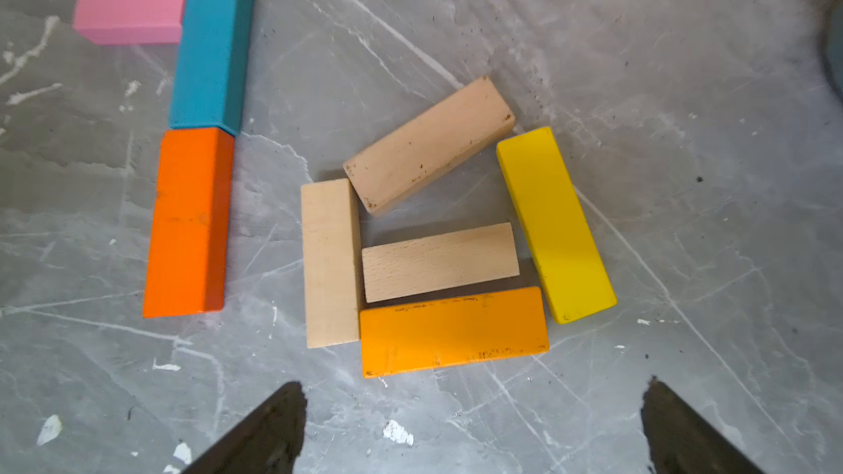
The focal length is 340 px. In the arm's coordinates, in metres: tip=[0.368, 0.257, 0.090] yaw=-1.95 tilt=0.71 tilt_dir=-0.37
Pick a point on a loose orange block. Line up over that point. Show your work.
Loose orange block: pixel (453, 332)
Spot straight below the gripper: (470, 359)
Error right in the picture ≈ -0.008 m
Error up in the picture ≈ 0.012 m
Picture right, in the arm's axes = (cos(yaw), sin(yaw)) = (cos(-1.95), sin(-1.95)) = (-0.370, -0.929)
Picture up, in the arm's axes = (-sin(yaw), cos(yaw)) = (0.929, -0.370)
Move = error right · picture right + error up · picture up = -0.008 · (-0.370, -0.929) + 0.012 · (0.929, -0.370) = (0.014, 0.003) m
Target = tip + move = (0.368, 0.257) + (0.014, 0.003) = (0.382, 0.260) m
Distance to move = √(0.014² + 0.003²) = 0.014 m
Already lined up (within 0.02 m)? 0.014 < 0.02, so yes
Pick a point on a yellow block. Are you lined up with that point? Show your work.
Yellow block: pixel (555, 223)
Spot straight below the gripper: (470, 359)
Error right in the picture ≈ 0.043 m
Error up in the picture ≈ 0.061 m
Picture right, in the arm's axes = (cos(yaw), sin(yaw)) = (cos(-1.95), sin(-1.95)) = (-0.370, -0.929)
Picture up, in the arm's axes = (-sin(yaw), cos(yaw)) = (0.929, -0.370)
Move = error right · picture right + error up · picture up = 0.043 · (-0.370, -0.929) + 0.061 · (0.929, -0.370) = (0.041, -0.063) m
Target = tip + move = (0.368, 0.257) + (0.041, -0.063) = (0.409, 0.194) m
Distance to move = √(0.041² + (-0.063)²) = 0.075 m
Lined up (within 0.02 m)? 0.075 ≥ 0.02, so no
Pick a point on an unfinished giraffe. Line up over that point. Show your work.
Unfinished giraffe: pixel (211, 50)
Spot straight below the gripper: (470, 359)
Error right in the picture ≈ -0.148 m
Error up in the picture ≈ 0.153 m
Picture right, in the arm's axes = (cos(yaw), sin(yaw)) = (cos(-1.95), sin(-1.95)) = (-0.370, -0.929)
Picture up, in the arm's axes = (-sin(yaw), cos(yaw)) = (0.929, -0.370)
Move = error right · picture right + error up · picture up = -0.148 · (-0.370, -0.929) + 0.153 · (0.929, -0.370) = (0.197, 0.081) m
Target = tip + move = (0.368, 0.257) + (0.197, 0.081) = (0.565, 0.338) m
Distance to move = √(0.197² + 0.081²) = 0.213 m
Already lined up (within 0.02 m)? 0.213 ≥ 0.02, so no
